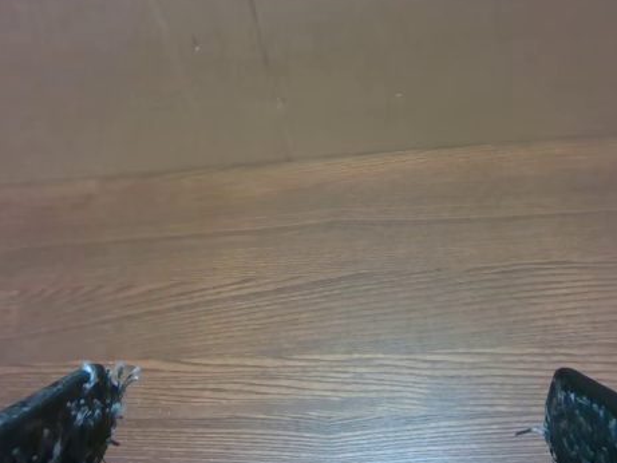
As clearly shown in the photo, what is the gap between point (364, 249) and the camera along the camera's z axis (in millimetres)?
625

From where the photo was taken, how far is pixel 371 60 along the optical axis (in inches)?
25.13

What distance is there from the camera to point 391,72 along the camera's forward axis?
0.65 m

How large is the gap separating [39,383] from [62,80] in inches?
17.90

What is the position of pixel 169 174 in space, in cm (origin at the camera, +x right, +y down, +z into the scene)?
(-25.7, -10.6, 82.4)

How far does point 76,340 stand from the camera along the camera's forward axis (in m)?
0.61

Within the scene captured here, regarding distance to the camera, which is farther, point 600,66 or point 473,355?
point 600,66

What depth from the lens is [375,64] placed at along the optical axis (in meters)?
0.64

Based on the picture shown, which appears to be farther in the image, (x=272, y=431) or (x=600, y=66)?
(x=600, y=66)

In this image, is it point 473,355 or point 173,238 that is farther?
point 173,238

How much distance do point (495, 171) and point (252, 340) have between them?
1.498ft

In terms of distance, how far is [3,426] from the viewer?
2.69 inches

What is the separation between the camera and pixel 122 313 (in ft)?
2.06

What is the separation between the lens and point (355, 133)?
28.99 inches

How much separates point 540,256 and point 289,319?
13.55 inches

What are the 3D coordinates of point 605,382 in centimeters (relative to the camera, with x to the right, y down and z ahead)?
(32.1, 16.3, 44.5)

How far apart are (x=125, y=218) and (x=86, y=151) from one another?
0.526 ft

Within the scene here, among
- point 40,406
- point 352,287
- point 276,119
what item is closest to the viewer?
point 40,406

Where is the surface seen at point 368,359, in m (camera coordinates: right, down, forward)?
(0.073, 0.153, 0.515)

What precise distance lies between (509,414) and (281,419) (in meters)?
0.25

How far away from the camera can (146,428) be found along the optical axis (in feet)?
1.68

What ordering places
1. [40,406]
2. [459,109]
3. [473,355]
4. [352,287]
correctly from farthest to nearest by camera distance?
[459,109]
[352,287]
[473,355]
[40,406]

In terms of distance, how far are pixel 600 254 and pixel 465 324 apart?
0.21 m
